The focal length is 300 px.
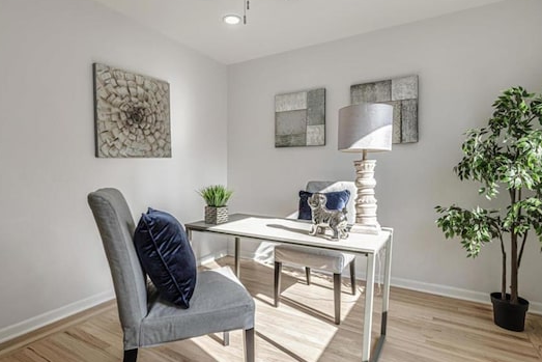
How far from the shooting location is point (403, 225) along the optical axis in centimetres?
286

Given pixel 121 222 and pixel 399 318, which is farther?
pixel 399 318

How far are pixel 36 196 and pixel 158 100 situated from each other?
4.30 feet

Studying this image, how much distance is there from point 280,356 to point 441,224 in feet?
4.73

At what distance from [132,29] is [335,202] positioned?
2.32 metres

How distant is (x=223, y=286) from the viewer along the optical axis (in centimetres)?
160

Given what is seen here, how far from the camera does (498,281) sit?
2.55 meters

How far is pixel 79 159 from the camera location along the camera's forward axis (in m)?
2.29

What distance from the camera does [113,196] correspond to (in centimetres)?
146

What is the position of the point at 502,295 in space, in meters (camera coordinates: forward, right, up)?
(2.27, 1.64, -0.81)

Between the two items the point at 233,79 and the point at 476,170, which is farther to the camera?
the point at 233,79

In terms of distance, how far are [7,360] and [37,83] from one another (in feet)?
5.70

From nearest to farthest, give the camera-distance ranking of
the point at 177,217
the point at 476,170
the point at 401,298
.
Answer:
1. the point at 476,170
2. the point at 401,298
3. the point at 177,217

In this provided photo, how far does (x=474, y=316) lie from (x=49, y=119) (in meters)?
3.43

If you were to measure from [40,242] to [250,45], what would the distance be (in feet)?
8.56

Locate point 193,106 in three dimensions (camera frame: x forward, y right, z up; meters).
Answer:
(3.35, -0.87, 0.84)

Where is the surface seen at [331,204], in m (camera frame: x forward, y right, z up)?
(2.47, 0.48, -0.19)

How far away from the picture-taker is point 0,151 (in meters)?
1.86

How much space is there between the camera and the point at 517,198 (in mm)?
2411

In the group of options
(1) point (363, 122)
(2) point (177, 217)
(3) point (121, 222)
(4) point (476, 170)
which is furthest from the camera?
(2) point (177, 217)

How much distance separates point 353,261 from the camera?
263 centimetres

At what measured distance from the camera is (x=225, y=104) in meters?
3.83
